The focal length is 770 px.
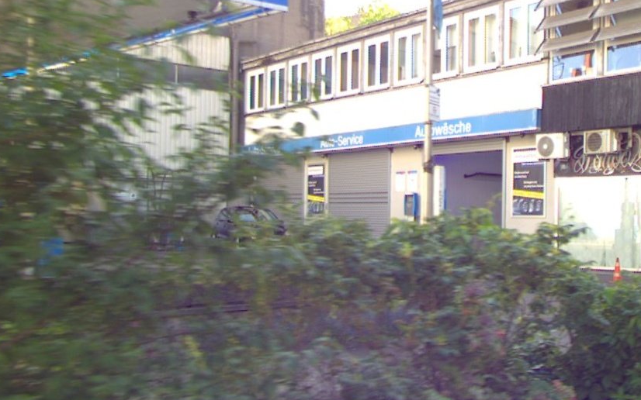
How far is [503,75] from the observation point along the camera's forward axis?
65.4 ft

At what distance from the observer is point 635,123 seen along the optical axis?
1763cm

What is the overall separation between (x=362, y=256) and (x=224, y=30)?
53.7 inches

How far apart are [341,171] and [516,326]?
20.9 m

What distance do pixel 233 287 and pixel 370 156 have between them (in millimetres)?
22034

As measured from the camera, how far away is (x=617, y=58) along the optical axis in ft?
66.5

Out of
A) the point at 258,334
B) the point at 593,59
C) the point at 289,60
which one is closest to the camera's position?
the point at 258,334

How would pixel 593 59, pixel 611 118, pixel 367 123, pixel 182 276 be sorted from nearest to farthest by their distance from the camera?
pixel 182 276, pixel 611 118, pixel 593 59, pixel 367 123

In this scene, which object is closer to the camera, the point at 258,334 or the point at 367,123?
the point at 258,334

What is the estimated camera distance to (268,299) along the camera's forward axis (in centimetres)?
375

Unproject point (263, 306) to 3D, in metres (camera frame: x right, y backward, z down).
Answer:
(-0.28, -3.84, 0.51)

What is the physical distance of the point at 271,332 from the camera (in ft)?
25.5

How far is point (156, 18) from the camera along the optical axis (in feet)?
9.64

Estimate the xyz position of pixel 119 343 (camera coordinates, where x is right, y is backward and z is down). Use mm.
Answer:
(-1744, -6862, 1213)

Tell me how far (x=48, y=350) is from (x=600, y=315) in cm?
444

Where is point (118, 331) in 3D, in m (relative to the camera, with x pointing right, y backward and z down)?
(-1.75, -6.87, 1.11)

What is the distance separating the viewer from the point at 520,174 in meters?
20.0

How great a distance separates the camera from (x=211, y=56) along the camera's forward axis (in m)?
30.0

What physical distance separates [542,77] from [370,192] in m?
7.71

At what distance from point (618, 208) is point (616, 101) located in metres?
2.56

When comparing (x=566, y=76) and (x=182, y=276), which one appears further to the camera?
(x=566, y=76)

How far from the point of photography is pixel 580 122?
58.5 feet

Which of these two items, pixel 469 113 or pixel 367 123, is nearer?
pixel 469 113
